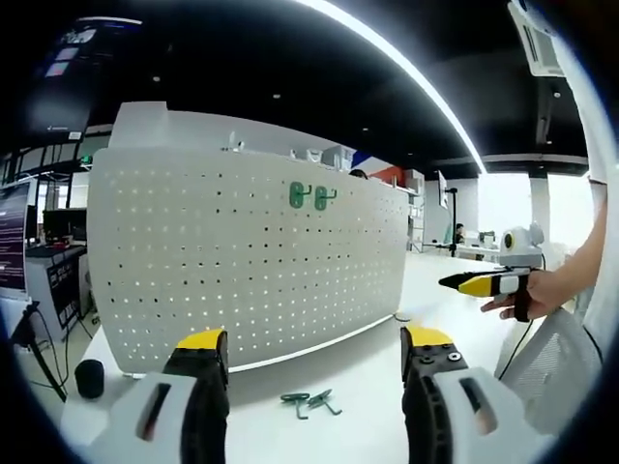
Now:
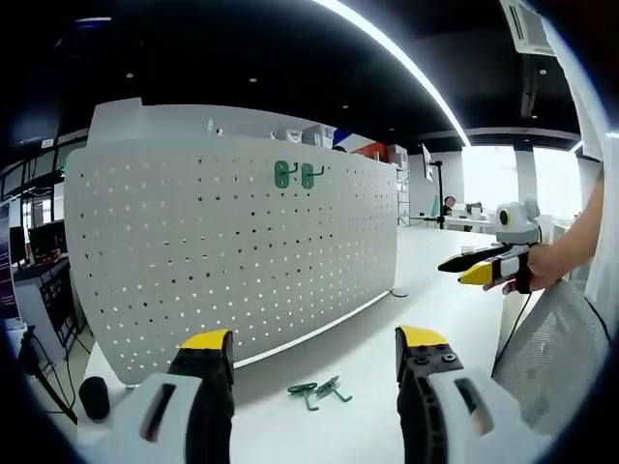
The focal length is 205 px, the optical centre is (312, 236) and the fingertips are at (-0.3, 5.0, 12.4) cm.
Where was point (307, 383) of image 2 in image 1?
[300, 393]
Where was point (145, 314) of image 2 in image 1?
[154, 309]
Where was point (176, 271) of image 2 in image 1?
[189, 274]
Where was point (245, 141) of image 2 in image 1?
[263, 160]
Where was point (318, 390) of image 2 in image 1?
[310, 400]
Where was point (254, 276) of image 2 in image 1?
[262, 288]
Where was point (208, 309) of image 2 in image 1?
[215, 313]
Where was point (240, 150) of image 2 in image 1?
[258, 168]
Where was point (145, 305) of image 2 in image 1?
[155, 301]
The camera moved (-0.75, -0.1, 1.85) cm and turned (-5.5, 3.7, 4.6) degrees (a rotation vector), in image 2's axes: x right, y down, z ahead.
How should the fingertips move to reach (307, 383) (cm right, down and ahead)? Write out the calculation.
Match in image 1: (300, 393)
Lens distortion: too large to triangulate
Depth ≈ 25.9 cm
Right of the camera ≈ -0.8 cm
Down from the camera ≈ 23.0 cm
Offset = (right, down, depth) - fingertips = (-0.8, 23.0, 25.9) - (-0.3, 5.0, 12.4) = (-0.5, 18.0, 13.5) cm
Is that point where the fingertips would close? no
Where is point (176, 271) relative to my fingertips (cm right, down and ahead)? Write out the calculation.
Match in image 1: (189, 274)
Lens distortion: too large to triangulate
Depth ≈ 22.5 cm
Right of the camera ≈ -18.0 cm
Down from the camera ≈ 4.6 cm
Offset = (right, down, depth) - fingertips = (-18.0, 4.6, 22.5) - (-0.3, 5.0, 12.4) = (-17.7, -0.4, 10.1) cm
Is that point where the fingertips would close? no
